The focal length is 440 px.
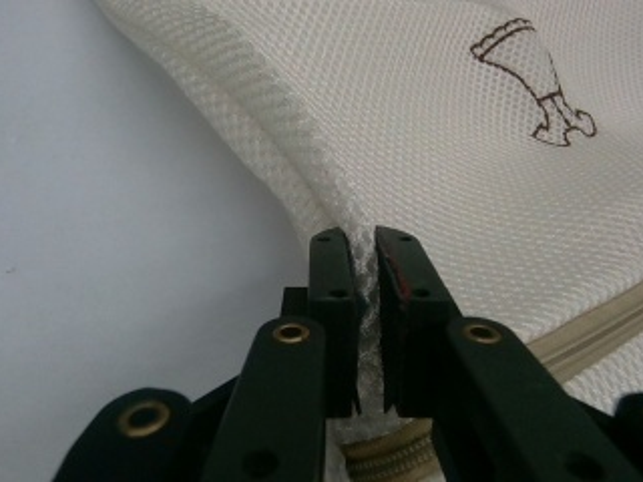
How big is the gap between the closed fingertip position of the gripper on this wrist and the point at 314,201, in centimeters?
2.5

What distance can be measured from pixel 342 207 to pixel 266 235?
0.167ft

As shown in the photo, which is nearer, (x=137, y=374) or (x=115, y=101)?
(x=137, y=374)

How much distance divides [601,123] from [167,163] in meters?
0.213

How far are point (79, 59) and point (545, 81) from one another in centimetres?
22.1

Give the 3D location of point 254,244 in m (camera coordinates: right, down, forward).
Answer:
(-0.024, 0.001, 0.154)

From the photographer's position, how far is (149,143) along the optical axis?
0.561 ft

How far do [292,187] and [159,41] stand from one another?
0.280 feet

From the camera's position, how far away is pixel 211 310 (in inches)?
5.46

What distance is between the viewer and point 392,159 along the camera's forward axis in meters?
0.178

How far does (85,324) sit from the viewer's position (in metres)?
0.129

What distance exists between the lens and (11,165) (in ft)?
0.507

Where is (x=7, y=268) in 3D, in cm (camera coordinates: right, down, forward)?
(-9.8, 0.8, 13.4)

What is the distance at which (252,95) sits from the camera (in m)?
0.132

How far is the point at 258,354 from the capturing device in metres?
0.067

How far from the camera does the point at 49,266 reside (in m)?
0.137

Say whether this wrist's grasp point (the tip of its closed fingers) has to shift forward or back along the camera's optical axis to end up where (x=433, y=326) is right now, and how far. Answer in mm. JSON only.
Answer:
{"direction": "back", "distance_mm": 35}

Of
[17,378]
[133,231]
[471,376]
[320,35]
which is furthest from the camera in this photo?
[320,35]

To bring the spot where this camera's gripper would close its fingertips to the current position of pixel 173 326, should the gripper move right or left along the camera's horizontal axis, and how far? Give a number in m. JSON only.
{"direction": "left", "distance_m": 0.054}

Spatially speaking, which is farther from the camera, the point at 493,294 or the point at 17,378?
the point at 493,294

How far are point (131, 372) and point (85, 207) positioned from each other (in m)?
0.063

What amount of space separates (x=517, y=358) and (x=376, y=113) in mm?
140

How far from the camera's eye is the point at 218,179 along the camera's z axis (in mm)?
167

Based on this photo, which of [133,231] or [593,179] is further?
[593,179]

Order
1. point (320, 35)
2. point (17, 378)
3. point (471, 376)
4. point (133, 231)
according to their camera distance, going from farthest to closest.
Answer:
1. point (320, 35)
2. point (133, 231)
3. point (17, 378)
4. point (471, 376)

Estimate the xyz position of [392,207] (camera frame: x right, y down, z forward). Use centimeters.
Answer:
(2.7, -1.3, 16.7)

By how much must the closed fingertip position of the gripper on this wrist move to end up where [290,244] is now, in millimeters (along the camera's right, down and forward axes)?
(-20, -6, 43)
